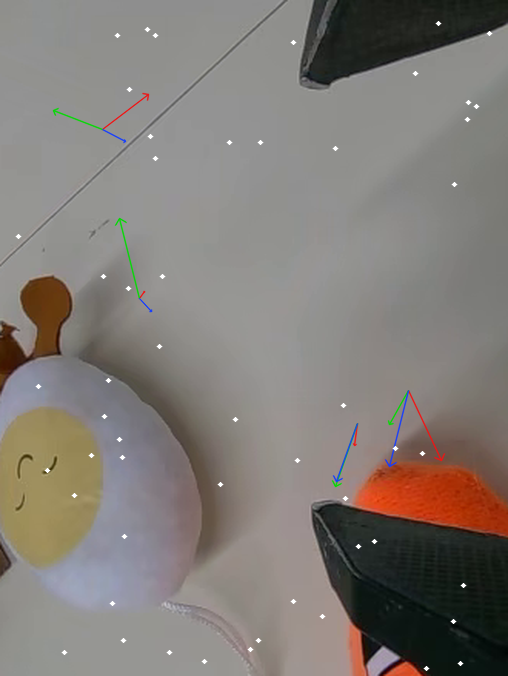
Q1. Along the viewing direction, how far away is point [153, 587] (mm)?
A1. 187 mm

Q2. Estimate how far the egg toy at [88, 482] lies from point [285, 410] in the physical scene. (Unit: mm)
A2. 69 mm

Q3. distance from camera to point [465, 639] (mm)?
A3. 58 mm

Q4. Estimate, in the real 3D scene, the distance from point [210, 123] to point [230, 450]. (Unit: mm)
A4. 127 mm

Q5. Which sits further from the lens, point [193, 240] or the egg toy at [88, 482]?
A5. point [193, 240]

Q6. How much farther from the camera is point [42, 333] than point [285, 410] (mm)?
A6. 35 mm

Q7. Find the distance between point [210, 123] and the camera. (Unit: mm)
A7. 241 mm

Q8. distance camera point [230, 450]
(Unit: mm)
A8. 217 mm

